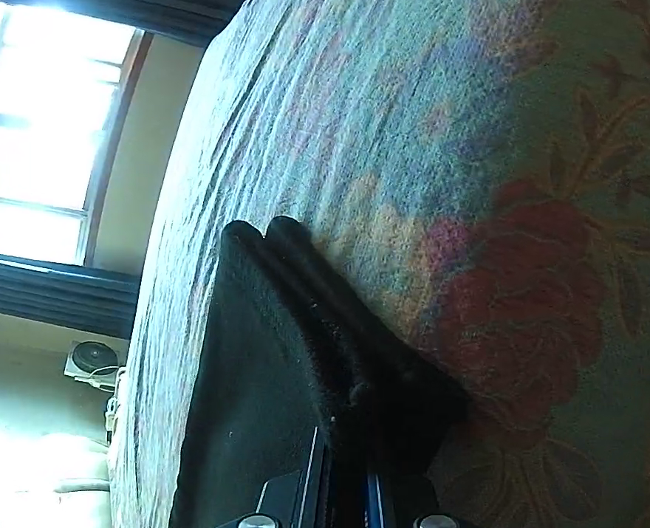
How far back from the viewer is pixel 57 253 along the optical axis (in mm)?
3198

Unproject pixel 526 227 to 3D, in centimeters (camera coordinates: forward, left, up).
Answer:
(10.9, -5.1, 1.0)

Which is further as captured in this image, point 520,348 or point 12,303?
point 12,303

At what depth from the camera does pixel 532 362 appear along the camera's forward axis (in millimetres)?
104

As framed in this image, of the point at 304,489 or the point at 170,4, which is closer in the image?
the point at 304,489

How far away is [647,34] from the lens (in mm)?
87

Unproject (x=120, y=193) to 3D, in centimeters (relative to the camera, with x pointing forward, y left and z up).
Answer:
(315.6, 153.0, 56.6)

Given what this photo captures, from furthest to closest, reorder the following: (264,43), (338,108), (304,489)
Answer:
(264,43), (338,108), (304,489)

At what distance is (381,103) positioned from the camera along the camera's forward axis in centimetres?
17.7

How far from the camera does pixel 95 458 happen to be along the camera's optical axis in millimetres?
1921

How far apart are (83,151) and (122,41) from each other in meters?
0.886

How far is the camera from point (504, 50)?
0.117 meters

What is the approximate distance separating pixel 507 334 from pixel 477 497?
4.7cm

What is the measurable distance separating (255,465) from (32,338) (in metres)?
3.778

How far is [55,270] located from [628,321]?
3.591m

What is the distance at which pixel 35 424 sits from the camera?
2360mm

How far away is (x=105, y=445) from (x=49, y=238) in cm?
185.7

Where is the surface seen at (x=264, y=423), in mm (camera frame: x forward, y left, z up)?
(179, 26, -65)

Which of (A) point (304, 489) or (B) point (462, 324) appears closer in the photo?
(A) point (304, 489)

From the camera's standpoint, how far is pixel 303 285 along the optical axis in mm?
176

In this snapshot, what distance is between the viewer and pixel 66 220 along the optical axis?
316.8 centimetres

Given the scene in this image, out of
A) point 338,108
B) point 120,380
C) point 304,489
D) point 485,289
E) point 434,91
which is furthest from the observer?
point 120,380

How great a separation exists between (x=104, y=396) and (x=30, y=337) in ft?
3.138
